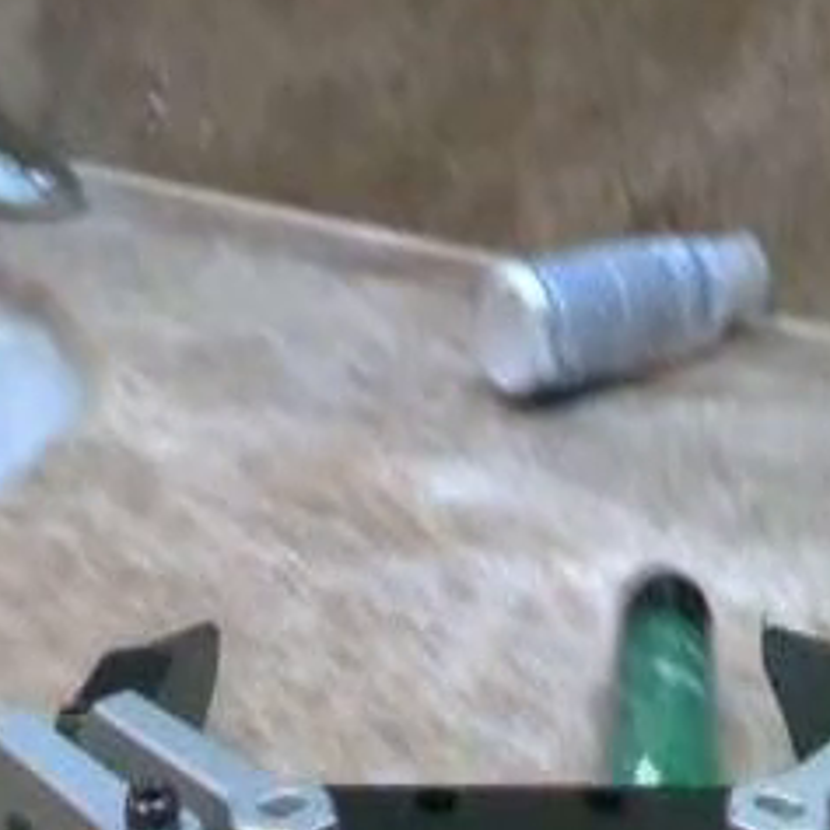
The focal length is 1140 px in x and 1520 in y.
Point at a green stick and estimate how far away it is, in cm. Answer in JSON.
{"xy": [660, 677], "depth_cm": 26.0}
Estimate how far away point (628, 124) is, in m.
0.522
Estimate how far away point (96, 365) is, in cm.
44.5
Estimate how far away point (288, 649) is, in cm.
30.0
